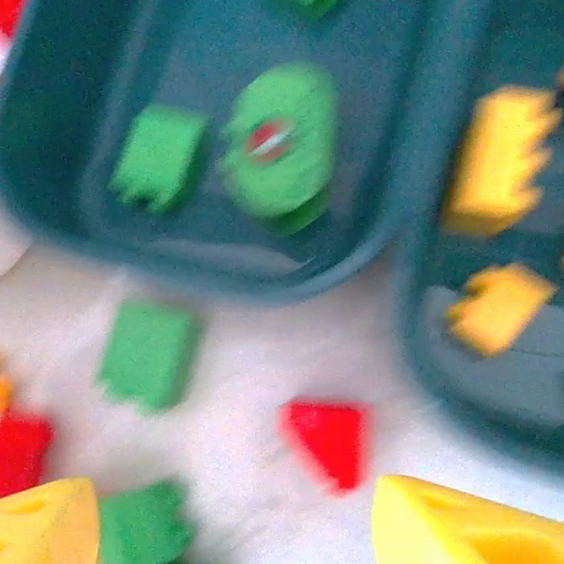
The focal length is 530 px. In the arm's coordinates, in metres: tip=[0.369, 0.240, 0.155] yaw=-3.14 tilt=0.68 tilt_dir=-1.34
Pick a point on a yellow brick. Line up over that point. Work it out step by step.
Yellow brick: pixel (506, 298)
Where the gripper would land: (291, 451)
Offset right in the image ≈ 0.087 m
Offset up in the image ≈ 0.060 m
Image right, in the arm's axes = (cos(yaw), sin(yaw)) = (cos(-3.14), sin(-3.14)) = (-1.000, -0.002)
Image up, in the arm's axes = (-sin(yaw), cos(yaw)) = (0.002, -1.000)
Move = offset right * image right + offset up * image up = 0.087 * (-1.000, -0.002) + 0.060 * (0.002, -1.000) = (-0.087, -0.060) m
Goal = tip + move = (0.369, 0.240) + (-0.087, -0.060) = (0.282, 0.180) m
Length of the move = sqrt((-0.087)^2 + (-0.060)^2) = 0.106 m
Lined up to begin with (within 0.02 m)? 0.106 >= 0.02, so no
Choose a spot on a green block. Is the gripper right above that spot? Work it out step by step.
Green block: pixel (147, 532)
Where the gripper would land: (291, 451)
Offset right in the image ≈ -0.056 m
Offset up in the image ≈ -0.030 m
Image right, in the arm's axes = (cos(yaw), sin(yaw)) = (cos(-3.14), sin(-3.14)) = (-1.000, -0.002)
Image up, in the arm's axes = (-sin(yaw), cos(yaw)) = (0.002, -1.000)
Move = offset right * image right + offset up * image up = -0.056 * (-1.000, -0.002) + (-0.030) * (0.002, -1.000) = (0.056, 0.030) m
Goal = tip + move = (0.369, 0.240) + (0.056, 0.030) = (0.425, 0.270) m
Length of the move = sqrt(0.056^2 + 0.030^2) = 0.064 m
Lined up (within 0.02 m)? 0.064 >= 0.02, so no
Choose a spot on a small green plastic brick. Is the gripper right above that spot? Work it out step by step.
Small green plastic brick: pixel (159, 162)
Where the gripper would land: (291, 451)
Offset right in the image ≈ -0.055 m
Offset up in the image ≈ 0.131 m
Image right, in the arm's axes = (cos(yaw), sin(yaw)) = (cos(-3.14), sin(-3.14)) = (-1.000, -0.002)
Image up, in the arm's axes = (-sin(yaw), cos(yaw)) = (0.002, -1.000)
Move = offset right * image right + offset up * image up = -0.055 * (-1.000, -0.002) + 0.131 * (0.002, -1.000) = (0.055, -0.131) m
Goal = tip + move = (0.369, 0.240) + (0.055, -0.131) = (0.424, 0.109) m
Length of the move = sqrt(0.055^2 + (-0.131)^2) = 0.142 m
Lined up (within 0.02 m)? 0.142 >= 0.02, so no
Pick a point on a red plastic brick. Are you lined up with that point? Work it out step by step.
Red plastic brick: pixel (23, 439)
Where the gripper would land: (291, 451)
Offset right in the image ≈ -0.113 m
Offset up in the image ≈ 0.006 m
Image right, in the arm's axes = (cos(yaw), sin(yaw)) = (cos(-3.14), sin(-3.14)) = (-1.000, -0.002)
Image up, in the arm's axes = (-sin(yaw), cos(yaw)) = (0.002, -1.000)
Move = offset right * image right + offset up * image up = -0.113 * (-1.000, -0.002) + 0.006 * (0.002, -1.000) = (0.113, -0.006) m
Goal = tip + move = (0.369, 0.240) + (0.113, -0.006) = (0.482, 0.234) m
Length of the move = sqrt(0.113^2 + (-0.006)^2) = 0.113 m
Lined up (within 0.02 m)? 0.113 >= 0.02, so no
